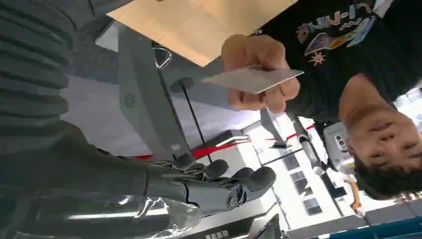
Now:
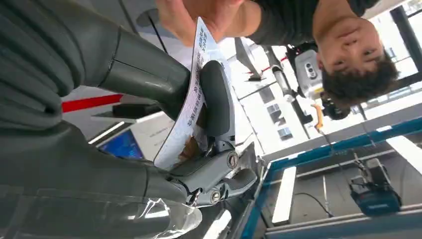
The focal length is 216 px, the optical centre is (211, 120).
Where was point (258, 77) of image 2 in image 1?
[283, 144]
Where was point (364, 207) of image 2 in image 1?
out of view
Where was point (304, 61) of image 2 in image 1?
[334, 133]
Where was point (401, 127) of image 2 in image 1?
out of view
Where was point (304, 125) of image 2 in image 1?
[335, 199]
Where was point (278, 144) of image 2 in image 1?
[305, 218]
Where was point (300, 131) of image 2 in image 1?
[331, 207]
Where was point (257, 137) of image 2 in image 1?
[281, 207]
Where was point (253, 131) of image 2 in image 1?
[276, 200]
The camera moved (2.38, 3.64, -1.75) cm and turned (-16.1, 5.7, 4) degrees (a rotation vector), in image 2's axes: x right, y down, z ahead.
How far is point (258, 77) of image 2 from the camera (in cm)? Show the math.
Match in image 1: (283, 144)
Lens distortion: small
Without the rotation = (283, 144) rotated by (16.1, -5.7, -4) degrees = (260, 79)
Disparity in x = 260 - 258 = 2 px, too small to triangulate
Estimated depth ≈ 366.7 cm
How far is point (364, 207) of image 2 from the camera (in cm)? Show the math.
Match in image 1: out of view, so can't triangulate
Estimated depth ≈ 166.1 cm
